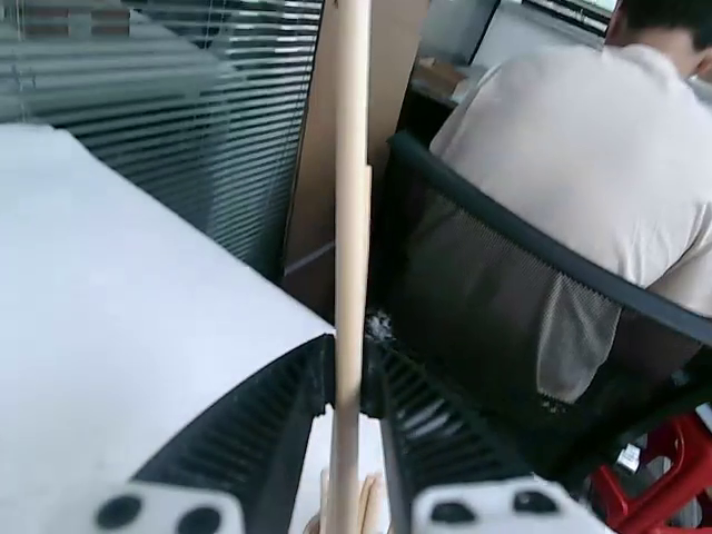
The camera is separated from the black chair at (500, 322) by 0.699 m.
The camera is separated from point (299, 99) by 1.242 m.
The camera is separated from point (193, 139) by 1.047 m.
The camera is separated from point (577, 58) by 0.780 m.
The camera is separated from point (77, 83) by 0.804 m.
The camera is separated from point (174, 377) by 0.450 m.
